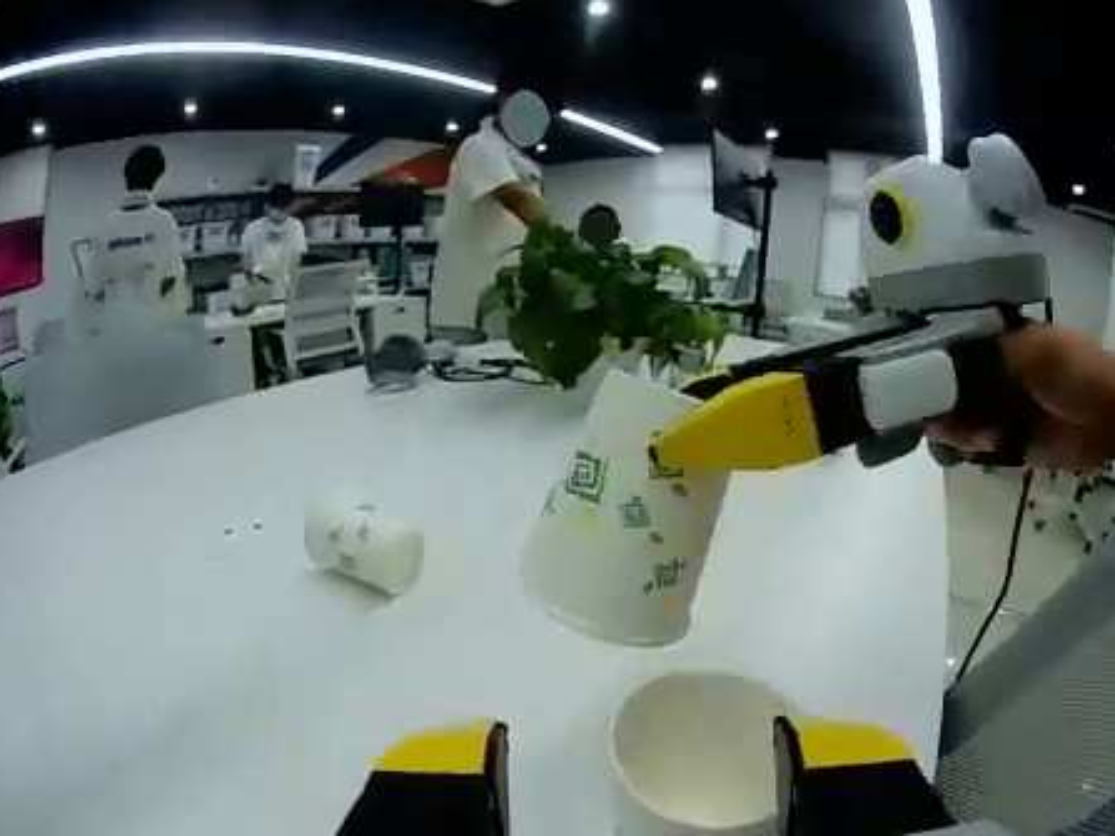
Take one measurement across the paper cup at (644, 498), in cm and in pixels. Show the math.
Physical size ≈ 8.8 cm
Opposite edges: (586, 632), (690, 397)
Size in pixels = sqrt((690 - 586)^2 + (632 - 397)^2) = 257 px
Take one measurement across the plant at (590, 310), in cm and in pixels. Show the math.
Physical size ≈ 38.5 cm
Opposite edges: (487, 290), (722, 337)
Size in pixels = sqrt((722 - 487)^2 + (337 - 290)^2) = 240 px
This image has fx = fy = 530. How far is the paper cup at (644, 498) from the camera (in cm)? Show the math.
Distance = focal length * physical size / size in pixels = 530 * 8.8 / 257 = 18.1 cm
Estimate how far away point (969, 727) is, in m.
0.285
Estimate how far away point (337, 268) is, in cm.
260.8
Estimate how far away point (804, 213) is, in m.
5.147
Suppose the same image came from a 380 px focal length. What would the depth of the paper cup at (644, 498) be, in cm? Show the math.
Distance = focal length * physical size / size in pixels = 380 * 8.8 / 257 = 13.0 cm
